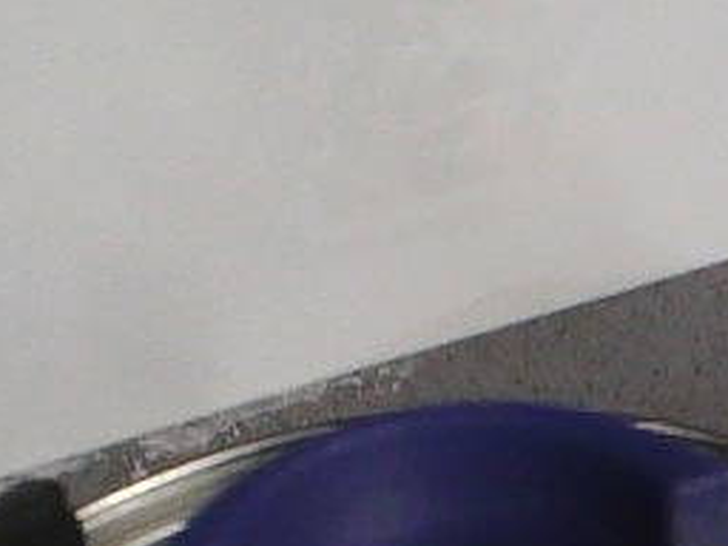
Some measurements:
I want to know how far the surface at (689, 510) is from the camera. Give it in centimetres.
13.0
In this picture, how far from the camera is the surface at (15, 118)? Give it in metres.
0.355
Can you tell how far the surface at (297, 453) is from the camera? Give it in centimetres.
13.6
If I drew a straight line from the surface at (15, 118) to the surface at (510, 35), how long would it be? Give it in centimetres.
13.2
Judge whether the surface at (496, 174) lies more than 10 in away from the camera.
Yep
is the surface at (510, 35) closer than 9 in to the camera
Nope
